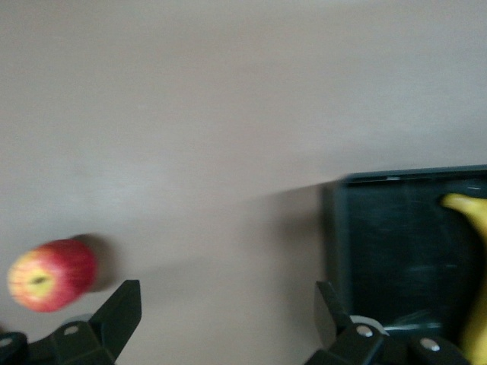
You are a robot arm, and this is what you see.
Query: how far do the fingers have to go forward to get to the box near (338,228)
a: 33 centimeters
b: 18 centimeters
Result: b: 18 centimeters
Query: how far do the fingers have to go forward to get to the apple
a: 7 centimeters
b: 12 centimeters
Result: b: 12 centimeters
Query: how far do the fingers have to go forward to get to the banana
a: 16 centimeters
b: 4 centimeters
c: 9 centimeters
Result: a: 16 centimeters
